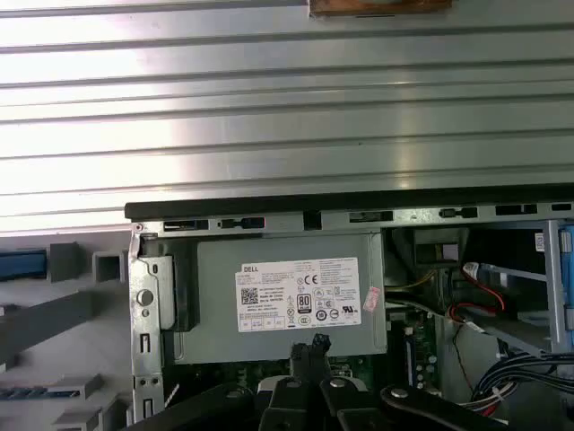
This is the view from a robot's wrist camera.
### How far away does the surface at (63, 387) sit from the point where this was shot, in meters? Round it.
0.34 m

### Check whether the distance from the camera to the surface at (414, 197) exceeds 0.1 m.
yes

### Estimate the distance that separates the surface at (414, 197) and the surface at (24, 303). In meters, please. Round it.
0.39 m

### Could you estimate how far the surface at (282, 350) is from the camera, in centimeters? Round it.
22 cm

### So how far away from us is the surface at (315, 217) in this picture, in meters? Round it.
0.21 m

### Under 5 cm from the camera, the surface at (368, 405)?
no

